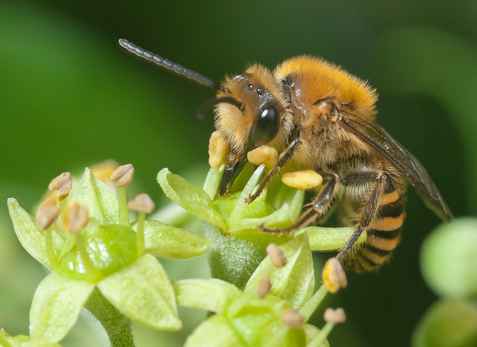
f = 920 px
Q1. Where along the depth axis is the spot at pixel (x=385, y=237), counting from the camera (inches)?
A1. 1.5 inches

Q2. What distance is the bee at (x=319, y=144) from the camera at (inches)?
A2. 1.5 inches

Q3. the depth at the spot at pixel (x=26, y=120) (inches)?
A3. 1.9 inches

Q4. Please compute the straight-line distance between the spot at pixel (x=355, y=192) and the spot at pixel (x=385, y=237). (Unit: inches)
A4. 0.1 inches

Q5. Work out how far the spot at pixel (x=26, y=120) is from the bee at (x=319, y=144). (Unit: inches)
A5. 0.8 inches

